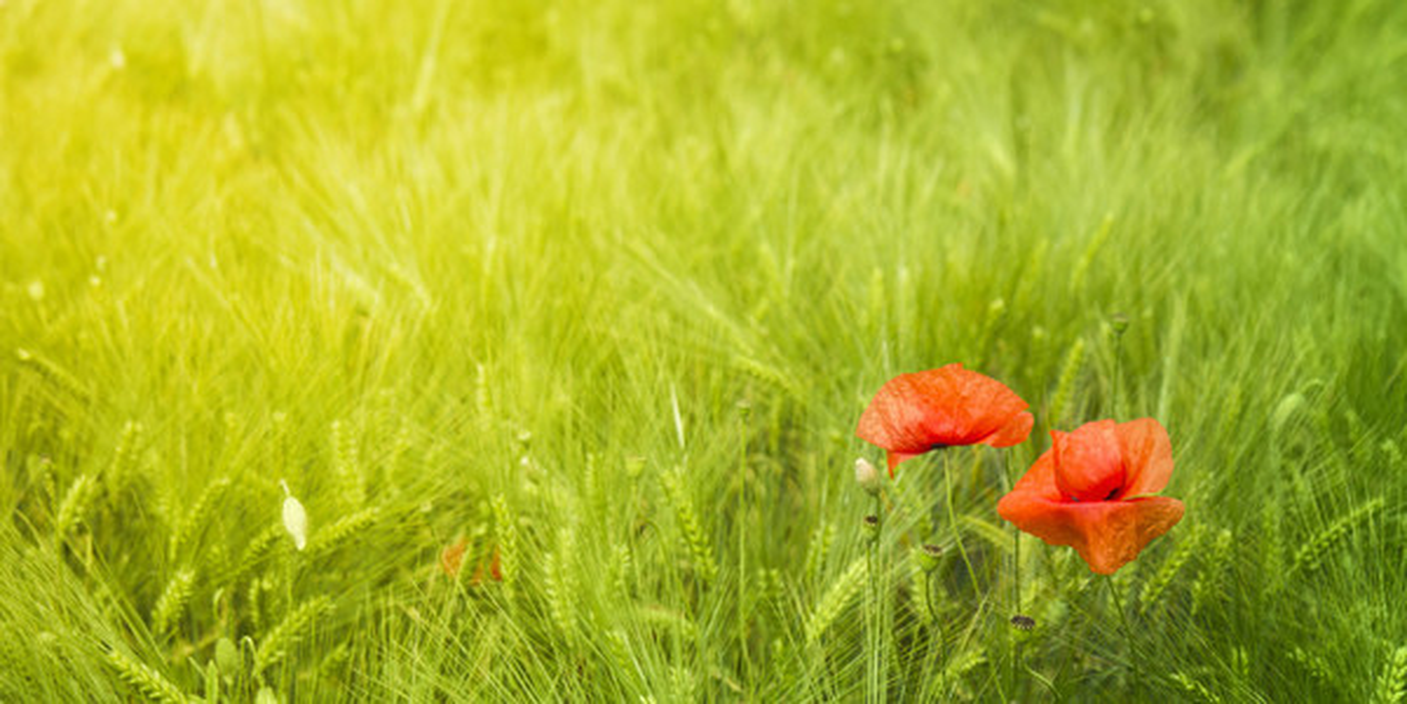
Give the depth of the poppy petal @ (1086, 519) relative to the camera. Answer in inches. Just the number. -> 26.3
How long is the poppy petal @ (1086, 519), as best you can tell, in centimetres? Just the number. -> 6.9
